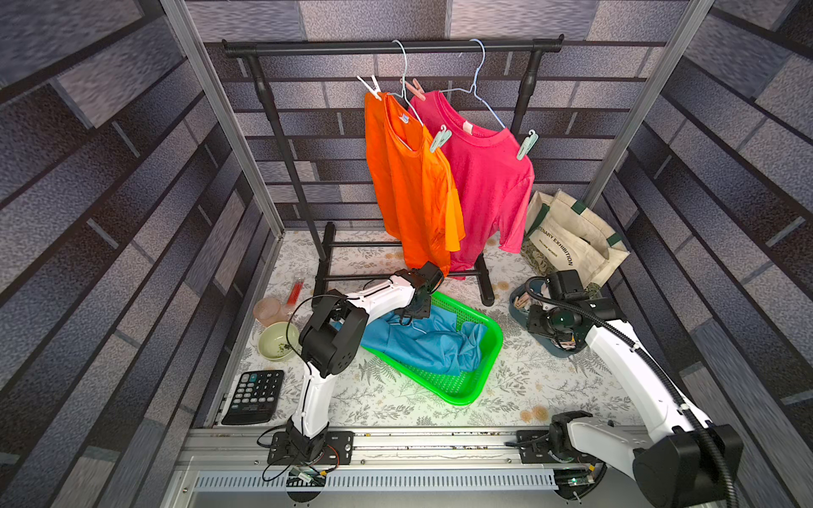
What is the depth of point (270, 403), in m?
0.81
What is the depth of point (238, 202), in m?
1.00
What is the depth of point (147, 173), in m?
0.64
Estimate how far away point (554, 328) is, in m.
0.67
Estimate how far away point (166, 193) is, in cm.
69.0
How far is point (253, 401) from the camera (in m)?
0.81
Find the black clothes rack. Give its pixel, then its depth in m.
(482, 260), 1.113 m
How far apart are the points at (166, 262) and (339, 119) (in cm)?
59.5
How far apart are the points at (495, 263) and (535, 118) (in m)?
0.49
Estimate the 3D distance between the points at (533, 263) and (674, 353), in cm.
45.9
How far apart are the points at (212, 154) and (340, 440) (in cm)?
84.4
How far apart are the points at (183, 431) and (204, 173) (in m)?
0.66
